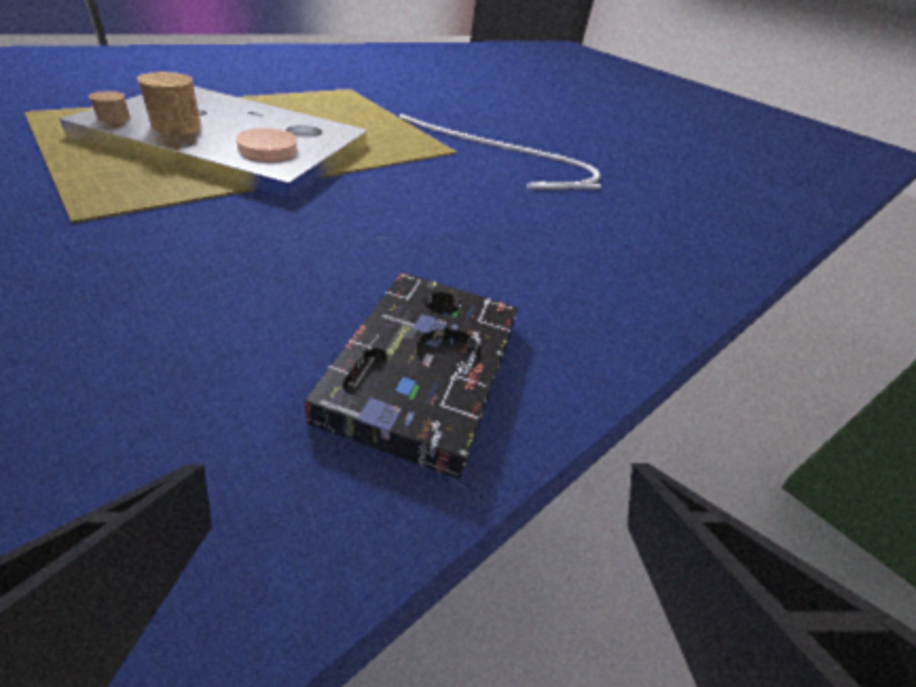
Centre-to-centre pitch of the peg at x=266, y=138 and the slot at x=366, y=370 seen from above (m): 0.25
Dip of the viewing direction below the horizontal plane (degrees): 43
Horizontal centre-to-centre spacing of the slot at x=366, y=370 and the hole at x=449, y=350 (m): 0.04
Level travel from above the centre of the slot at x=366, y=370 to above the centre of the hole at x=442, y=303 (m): 0.06
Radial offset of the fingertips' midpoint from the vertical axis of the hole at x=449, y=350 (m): 0.11
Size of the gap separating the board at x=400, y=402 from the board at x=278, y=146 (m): 0.13
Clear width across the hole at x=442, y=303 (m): 0.02
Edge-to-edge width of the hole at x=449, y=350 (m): 0.03
